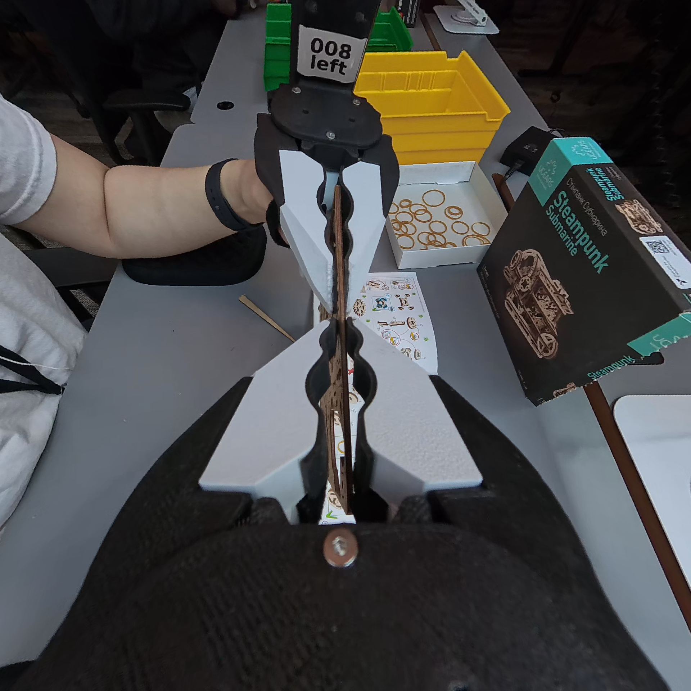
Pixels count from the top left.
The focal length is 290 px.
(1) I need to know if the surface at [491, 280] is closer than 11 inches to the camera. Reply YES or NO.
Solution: NO
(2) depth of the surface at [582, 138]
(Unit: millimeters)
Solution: approx. 259 millimeters
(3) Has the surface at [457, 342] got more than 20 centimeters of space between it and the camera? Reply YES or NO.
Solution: YES
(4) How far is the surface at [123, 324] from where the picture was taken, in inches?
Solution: approx. 14.0 inches
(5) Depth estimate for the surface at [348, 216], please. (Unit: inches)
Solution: approx. 6.6 inches
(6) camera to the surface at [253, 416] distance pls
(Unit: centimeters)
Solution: approx. 8.1 centimeters
